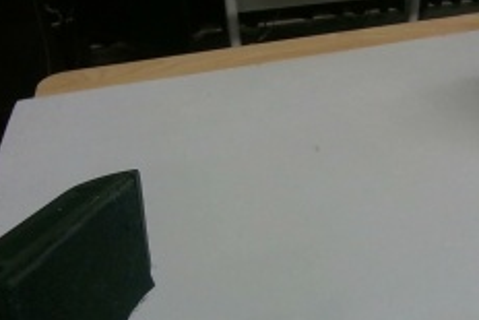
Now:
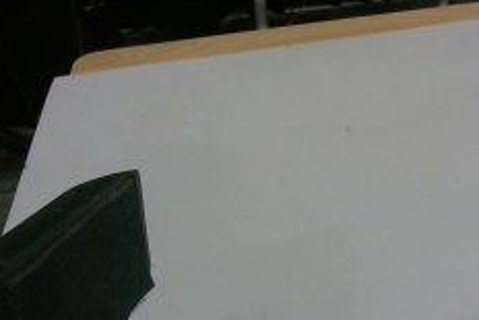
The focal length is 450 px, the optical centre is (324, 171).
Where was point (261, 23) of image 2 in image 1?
[233, 38]
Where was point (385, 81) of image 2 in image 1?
[354, 98]
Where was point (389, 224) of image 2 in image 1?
[359, 243]
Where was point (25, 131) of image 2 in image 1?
out of view
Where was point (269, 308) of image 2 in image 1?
out of view
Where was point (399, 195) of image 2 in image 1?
[369, 213]
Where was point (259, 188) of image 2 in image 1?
[229, 211]
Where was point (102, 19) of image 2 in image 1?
[70, 35]
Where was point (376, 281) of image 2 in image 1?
[347, 302]
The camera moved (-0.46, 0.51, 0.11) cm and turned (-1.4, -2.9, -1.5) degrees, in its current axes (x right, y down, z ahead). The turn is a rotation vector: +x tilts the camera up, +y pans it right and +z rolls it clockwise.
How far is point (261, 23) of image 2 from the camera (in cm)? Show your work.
In image 1: (233, 38)
Lens distortion: small
With the camera's turn undone = (233, 38) rotated by (1.4, 2.9, 1.5) degrees = (260, 25)
Shift in y = 25 − 23 = 2 px, too small to triangulate
Depth by eye ≈ 169.9 cm
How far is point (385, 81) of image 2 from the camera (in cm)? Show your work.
In image 1: (354, 98)
Lens distortion: small
With the camera's turn undone = (354, 98) rotated by (1.4, 2.9, 1.5) degrees = (379, 87)
Shift in x = 379 − 385 = -6 px, too small to triangulate
Depth by eye ≈ 35.9 cm
